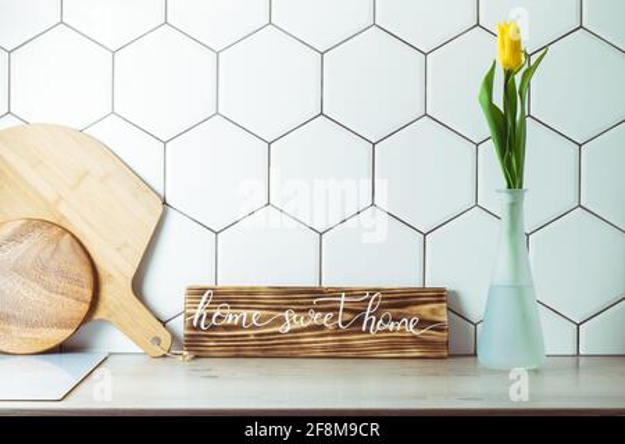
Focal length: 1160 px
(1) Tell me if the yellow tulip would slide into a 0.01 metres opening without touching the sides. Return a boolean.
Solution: false
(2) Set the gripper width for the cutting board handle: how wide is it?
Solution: 0.04 metres
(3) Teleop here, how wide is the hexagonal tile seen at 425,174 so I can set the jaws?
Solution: 0.11 metres
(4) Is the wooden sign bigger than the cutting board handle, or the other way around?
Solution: the wooden sign
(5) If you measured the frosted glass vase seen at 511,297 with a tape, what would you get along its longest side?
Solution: 0.18 metres
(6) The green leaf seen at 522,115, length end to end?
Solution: 0.14 metres
